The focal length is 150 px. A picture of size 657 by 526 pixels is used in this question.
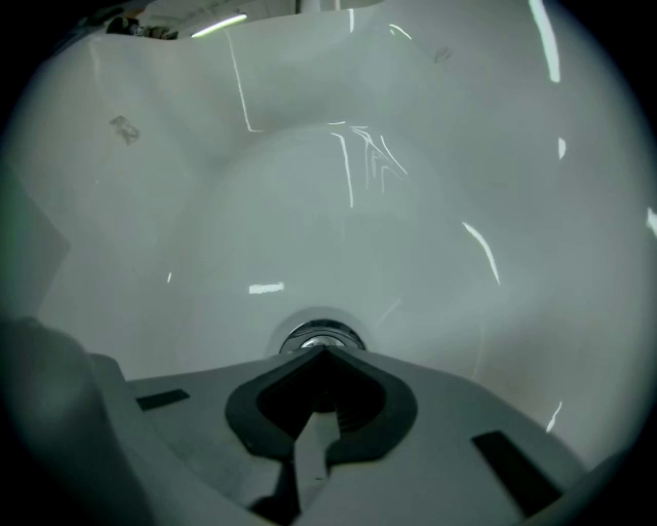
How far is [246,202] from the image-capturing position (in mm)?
252

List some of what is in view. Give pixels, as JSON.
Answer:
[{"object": "chrome drain stopper", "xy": [320, 334]}]

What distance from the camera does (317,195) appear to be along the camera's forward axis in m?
0.251

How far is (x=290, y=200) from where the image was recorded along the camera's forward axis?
250 millimetres
